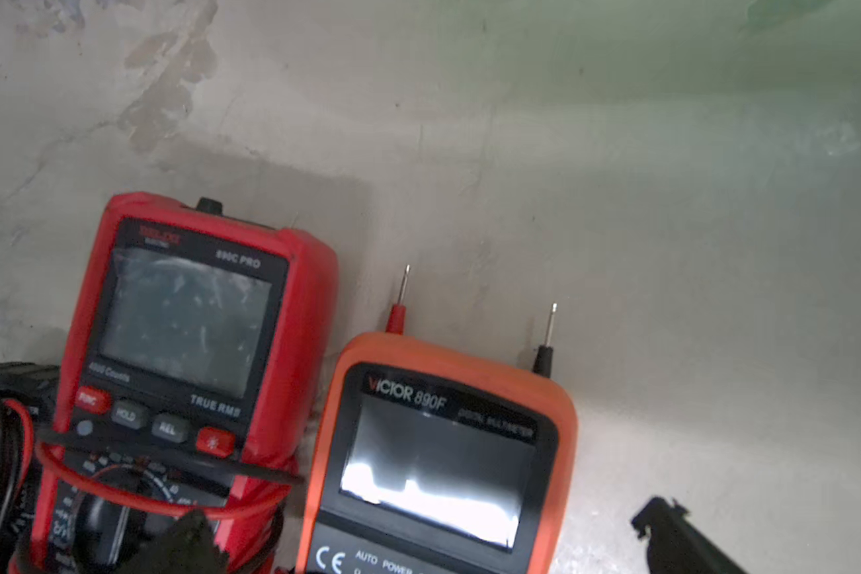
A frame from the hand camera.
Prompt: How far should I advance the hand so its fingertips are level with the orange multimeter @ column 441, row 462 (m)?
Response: Something like 0.040 m.

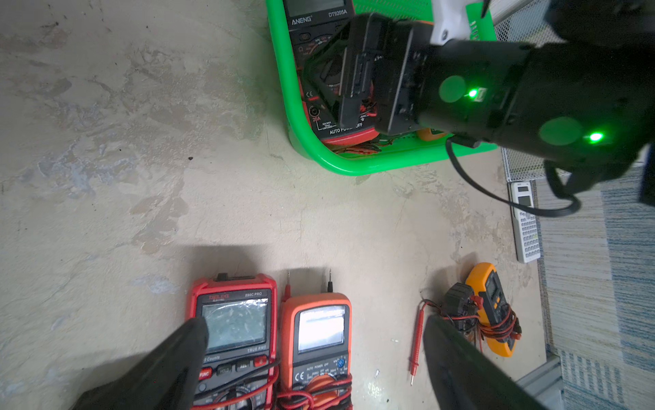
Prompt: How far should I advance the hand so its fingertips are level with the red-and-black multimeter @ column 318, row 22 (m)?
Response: Something like 0.216 m.

